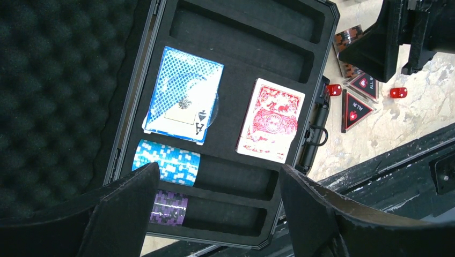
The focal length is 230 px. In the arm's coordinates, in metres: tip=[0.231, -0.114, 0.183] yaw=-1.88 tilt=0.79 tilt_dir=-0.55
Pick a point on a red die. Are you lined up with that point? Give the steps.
Red die: at (398, 92)
Where the gripper would land if it went straight down: (199, 143)
Gap right in the image: about 0.331 m
Gap up in the image: about 0.069 m
Image right, in the arm's axes = (cos(yaw), sin(yaw)) = (cos(-1.88), sin(-1.88)) = (-0.304, -0.953)
Image up, in the arm's axes = (-sin(yaw), cos(yaw)) = (0.953, -0.304)
Move = gap right * image right + gap up * image up = 0.331 * (-0.304, -0.953) + 0.069 * (0.953, -0.304) = (-0.035, -0.336) m
Target = tip + move = (0.231, -0.114) + (-0.035, -0.336) = (0.196, -0.450) m
Distance to move = sqrt((-0.035)^2 + (-0.336)^2) = 0.338 m
Lined up (within 0.02 m)? 0.338 >= 0.02, so no
